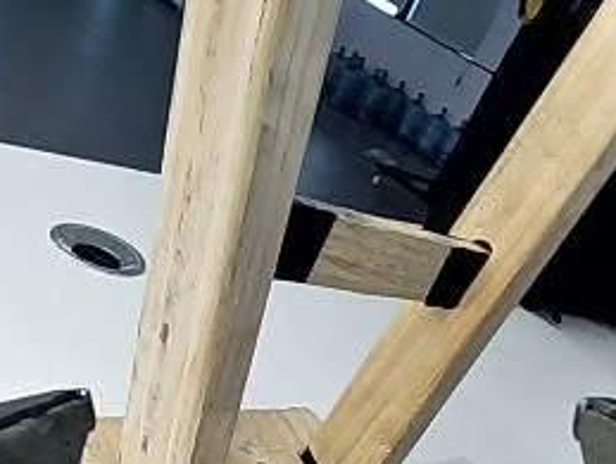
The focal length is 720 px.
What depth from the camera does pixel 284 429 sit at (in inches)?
13.23

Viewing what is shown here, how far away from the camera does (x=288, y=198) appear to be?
0.668 ft

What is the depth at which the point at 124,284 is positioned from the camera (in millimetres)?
440

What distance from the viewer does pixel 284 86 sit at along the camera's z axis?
189 mm

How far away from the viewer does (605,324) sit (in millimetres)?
987

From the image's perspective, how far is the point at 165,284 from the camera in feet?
0.727

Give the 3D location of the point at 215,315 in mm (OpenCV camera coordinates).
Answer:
(-27, 24, 209)

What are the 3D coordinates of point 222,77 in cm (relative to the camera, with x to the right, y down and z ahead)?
(-2.1, -3.7, 19.4)

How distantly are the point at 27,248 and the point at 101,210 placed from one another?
0.098 m

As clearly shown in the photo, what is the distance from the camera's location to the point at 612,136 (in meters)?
0.275

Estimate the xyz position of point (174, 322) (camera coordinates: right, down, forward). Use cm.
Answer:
(-4.0, 2.8, 22.0)

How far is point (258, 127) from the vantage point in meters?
0.190

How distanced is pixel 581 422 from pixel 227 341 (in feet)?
0.445

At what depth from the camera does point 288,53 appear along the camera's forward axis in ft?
0.610
